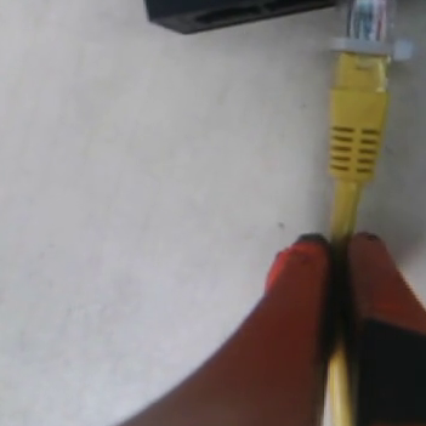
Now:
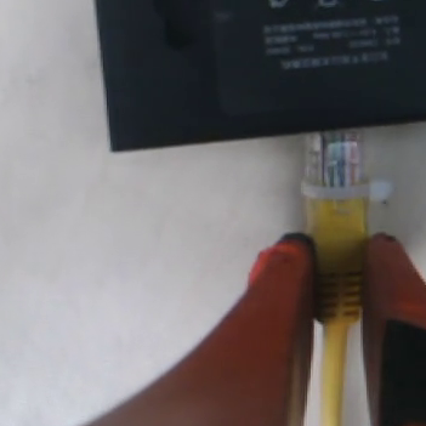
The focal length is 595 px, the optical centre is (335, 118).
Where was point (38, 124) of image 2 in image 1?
[105, 7]
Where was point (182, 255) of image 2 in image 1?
[246, 123]
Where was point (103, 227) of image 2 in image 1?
[172, 100]
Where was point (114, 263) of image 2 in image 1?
[185, 134]
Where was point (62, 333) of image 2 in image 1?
[144, 201]
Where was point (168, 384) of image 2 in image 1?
on the gripper
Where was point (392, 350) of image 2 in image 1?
on the gripper
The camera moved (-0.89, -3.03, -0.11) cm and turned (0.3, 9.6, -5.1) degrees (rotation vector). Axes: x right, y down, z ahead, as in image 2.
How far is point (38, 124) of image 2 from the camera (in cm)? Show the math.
Match in image 1: (105, 7)
Lens distortion: small
Corrected for the turn = (105, 7) rotated by (-0.3, -9.6, 5.1) degrees = (-6, -25)
Parallax in y = -25 - 124 = -149 px
Pixels from centre = -25 - 118 = -143 px
Depth = (focal length × move down - pixels from centre × move ahead) / parallax = (595 × (-3.03) - (-143) × (-0.11)) / (-149) = (-1802.85 - 15.73) / (-149) = -1818.58 / (-149) = 12.2 cm
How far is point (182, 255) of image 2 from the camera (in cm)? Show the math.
Match in image 1: (246, 123)
Lens distortion: small
Corrected for the turn = (246, 123) rotated by (-0.3, -9.6, 5.1) degrees = (140, 114)
Parallax in y = 114 - 255 = -141 px
Pixels from centre = 114 - 118 = -4 px
Depth = (focal length × move down - pixels from centre × move ahead) / parallax = (595 × (-3.03) - (-4) × (-0.11)) / (-141) = (-1802.85 - 0.44) / (-141) = -1803.29 / (-141) = 12.8 cm
